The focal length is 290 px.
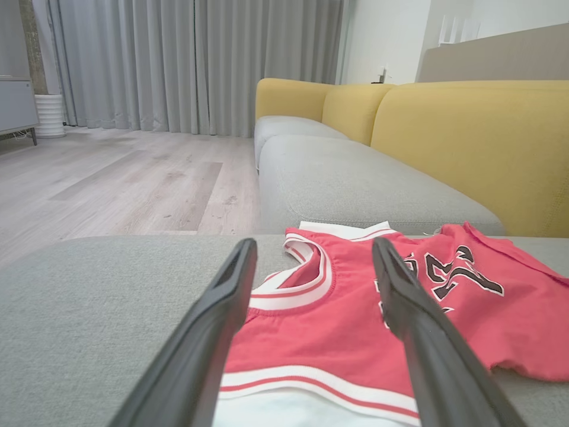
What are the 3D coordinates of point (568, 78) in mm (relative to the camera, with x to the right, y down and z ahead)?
(901, -434, 815)

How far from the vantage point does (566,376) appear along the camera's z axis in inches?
7.32

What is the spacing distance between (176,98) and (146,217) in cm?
249.1

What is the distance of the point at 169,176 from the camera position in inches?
74.46

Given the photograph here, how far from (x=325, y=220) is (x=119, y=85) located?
11.586 ft

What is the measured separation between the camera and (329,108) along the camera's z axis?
247.2cm

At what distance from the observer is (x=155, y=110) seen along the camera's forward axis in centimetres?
338.9

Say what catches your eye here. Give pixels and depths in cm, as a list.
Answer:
- grey sofa (349, 183): 72.1 cm
- pale wooden floor (83, 189): 158.3 cm

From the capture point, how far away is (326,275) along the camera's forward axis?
28.6 centimetres

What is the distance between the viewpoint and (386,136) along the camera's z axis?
4.693ft

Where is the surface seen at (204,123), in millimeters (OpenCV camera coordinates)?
(-918, -1043, 3502)

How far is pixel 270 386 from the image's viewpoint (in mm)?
180

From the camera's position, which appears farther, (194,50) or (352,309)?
(194,50)

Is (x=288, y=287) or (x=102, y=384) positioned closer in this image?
(x=102, y=384)

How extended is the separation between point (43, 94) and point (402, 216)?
315.2 centimetres

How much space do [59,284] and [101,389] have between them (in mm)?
156

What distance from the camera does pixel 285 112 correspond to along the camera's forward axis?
2.730 meters

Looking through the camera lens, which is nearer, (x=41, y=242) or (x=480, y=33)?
(x=41, y=242)
